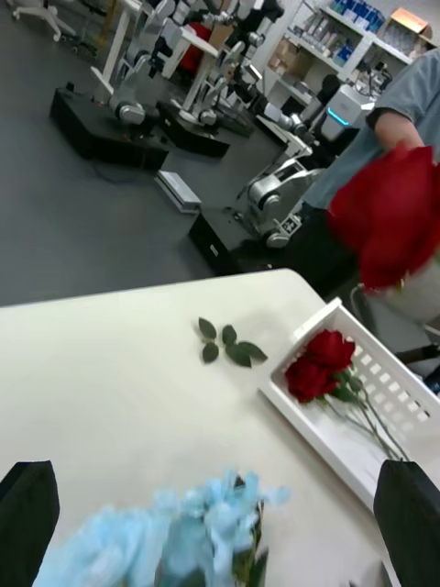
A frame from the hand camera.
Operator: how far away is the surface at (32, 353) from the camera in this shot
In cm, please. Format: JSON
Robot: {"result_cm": 45.0}
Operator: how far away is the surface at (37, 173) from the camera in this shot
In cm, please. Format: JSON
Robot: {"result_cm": 207.2}
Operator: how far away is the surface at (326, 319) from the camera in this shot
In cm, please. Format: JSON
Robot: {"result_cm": 69.5}
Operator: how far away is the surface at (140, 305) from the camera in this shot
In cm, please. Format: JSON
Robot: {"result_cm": 61.0}
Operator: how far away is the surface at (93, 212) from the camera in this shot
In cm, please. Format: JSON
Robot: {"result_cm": 210.3}
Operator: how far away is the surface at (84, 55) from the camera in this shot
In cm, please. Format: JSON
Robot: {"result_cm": 407.2}
